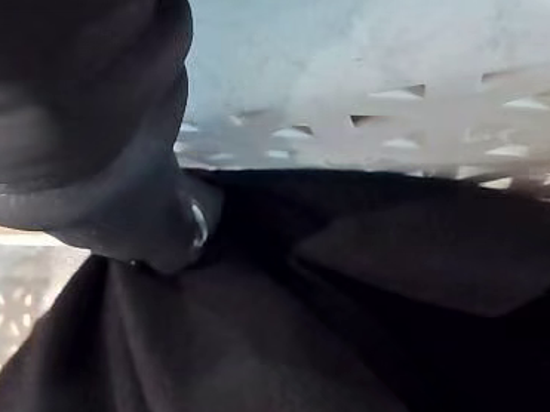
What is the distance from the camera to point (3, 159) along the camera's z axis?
0.175 feet

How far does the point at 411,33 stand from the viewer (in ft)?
0.22

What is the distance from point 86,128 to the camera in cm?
5.4

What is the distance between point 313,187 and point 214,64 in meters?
0.05

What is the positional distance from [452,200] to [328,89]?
0.06 m

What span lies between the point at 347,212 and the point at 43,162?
72 mm

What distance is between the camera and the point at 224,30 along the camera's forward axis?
0.07 m

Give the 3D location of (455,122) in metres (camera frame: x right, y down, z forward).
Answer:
(0.033, -0.016, 0.083)

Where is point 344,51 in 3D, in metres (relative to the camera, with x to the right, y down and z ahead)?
(0.011, -0.025, 0.070)

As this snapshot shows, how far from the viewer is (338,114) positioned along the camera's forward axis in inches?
3.22

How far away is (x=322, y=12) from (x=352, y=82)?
0.49 inches

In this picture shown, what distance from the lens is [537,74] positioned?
0.07m

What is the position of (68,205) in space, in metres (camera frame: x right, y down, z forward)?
(-0.029, 0.000, 0.063)

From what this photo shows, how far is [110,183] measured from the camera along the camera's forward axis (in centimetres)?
6.4

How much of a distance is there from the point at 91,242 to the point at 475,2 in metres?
0.07

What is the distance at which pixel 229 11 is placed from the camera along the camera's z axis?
6.8 centimetres

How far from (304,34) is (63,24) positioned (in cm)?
3.8

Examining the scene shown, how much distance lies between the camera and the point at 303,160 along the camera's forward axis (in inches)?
4.25
